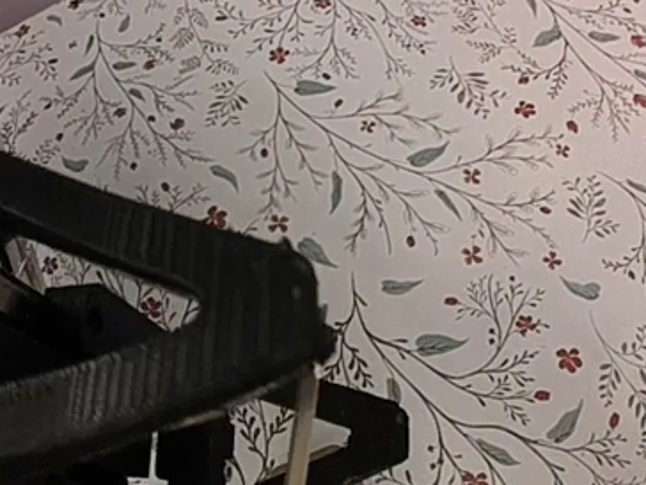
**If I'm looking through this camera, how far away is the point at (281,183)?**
43 cm

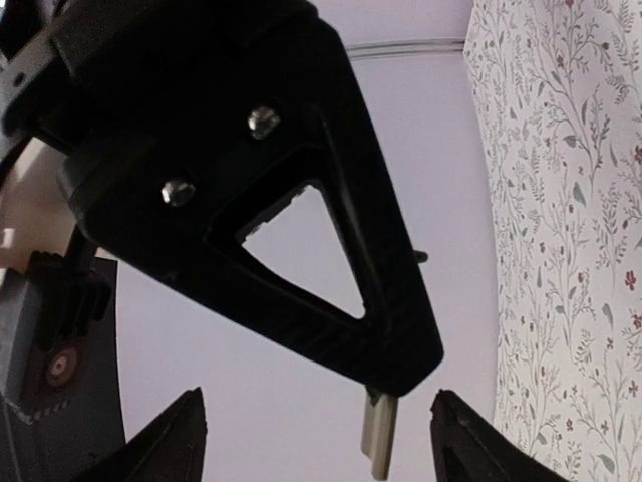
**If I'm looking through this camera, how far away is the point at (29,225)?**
7 cm

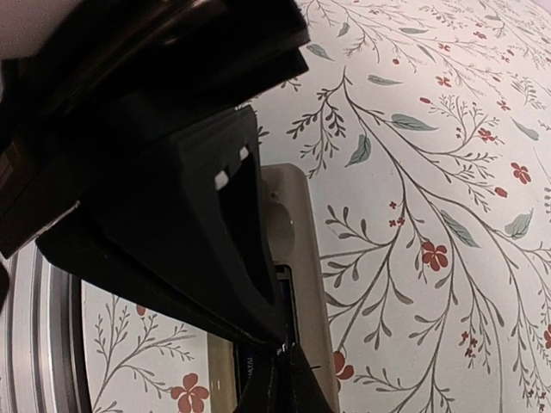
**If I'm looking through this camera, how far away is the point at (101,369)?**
11 cm

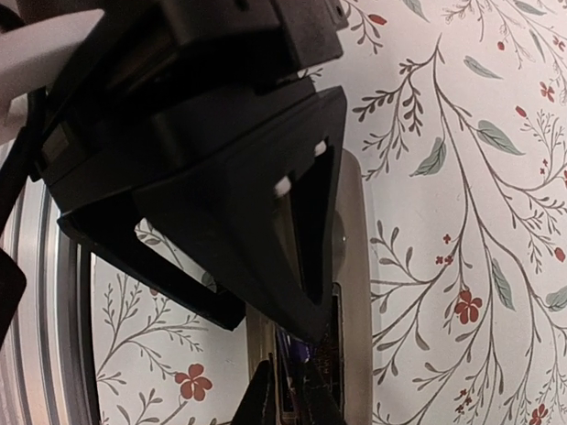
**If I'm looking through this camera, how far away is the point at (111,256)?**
9 cm

